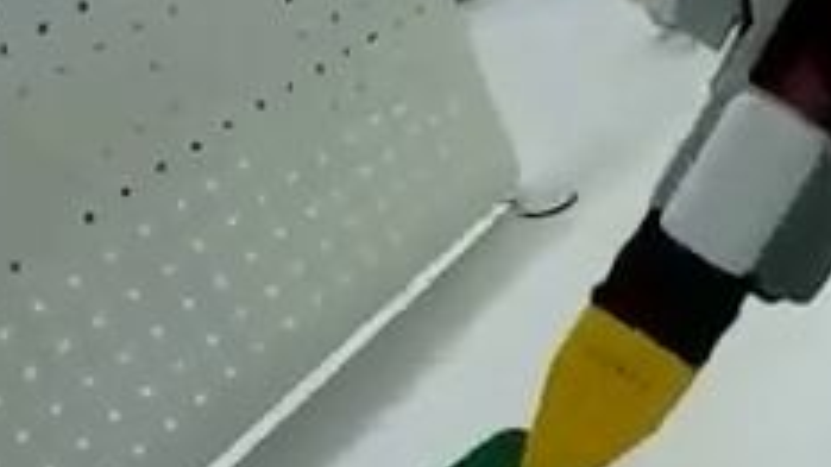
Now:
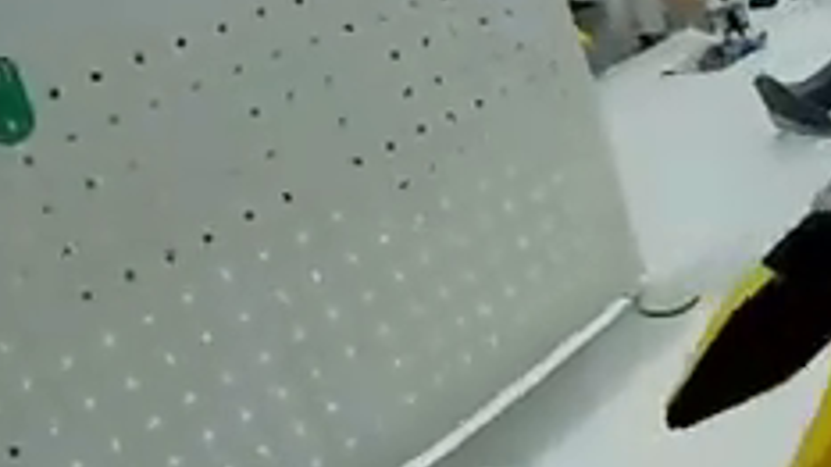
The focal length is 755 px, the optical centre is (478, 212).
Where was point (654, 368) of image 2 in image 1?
[537, 270]
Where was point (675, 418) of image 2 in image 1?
moved
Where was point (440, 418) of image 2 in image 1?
[322, 341]
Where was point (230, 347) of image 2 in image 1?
[99, 289]
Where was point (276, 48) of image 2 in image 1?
out of view
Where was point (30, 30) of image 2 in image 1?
out of view
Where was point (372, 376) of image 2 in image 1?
[247, 305]
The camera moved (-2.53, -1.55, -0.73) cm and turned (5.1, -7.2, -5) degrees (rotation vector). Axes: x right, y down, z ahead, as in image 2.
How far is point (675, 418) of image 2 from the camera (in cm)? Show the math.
Same point in image 1: it moved, so can't triangulate
Estimated depth ≈ 18.5 cm
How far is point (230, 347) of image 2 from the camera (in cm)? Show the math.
Same point in image 1: (99, 289)
Lens distortion: too large to triangulate
Estimated depth ≈ 40.1 cm
